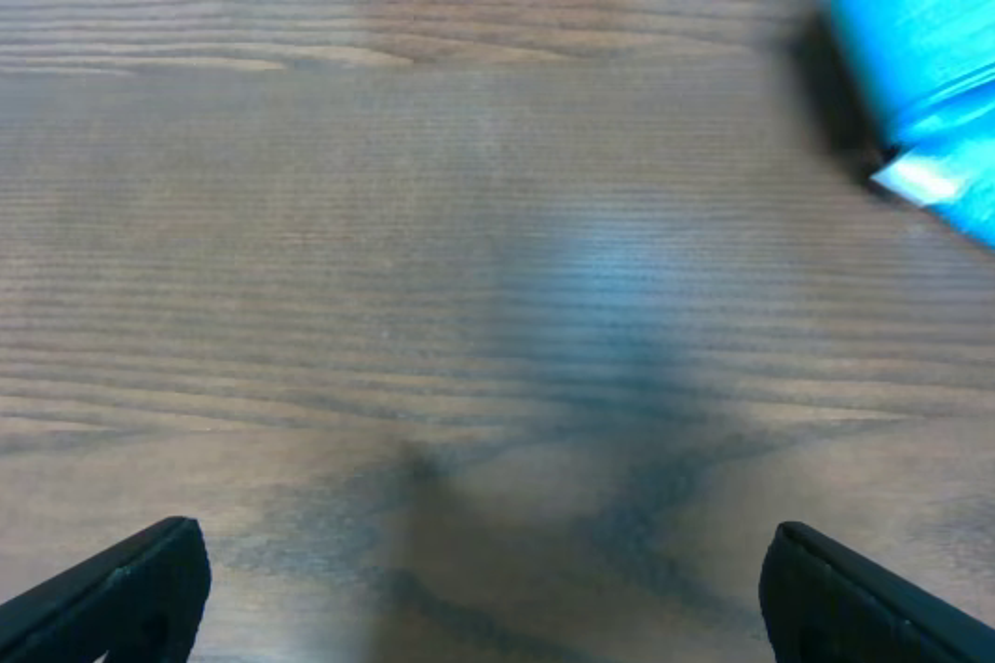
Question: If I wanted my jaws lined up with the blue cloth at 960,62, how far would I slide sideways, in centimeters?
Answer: My estimate is 16.2 centimeters right.

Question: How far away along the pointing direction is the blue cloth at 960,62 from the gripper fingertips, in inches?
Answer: Around 5.9 inches to go.

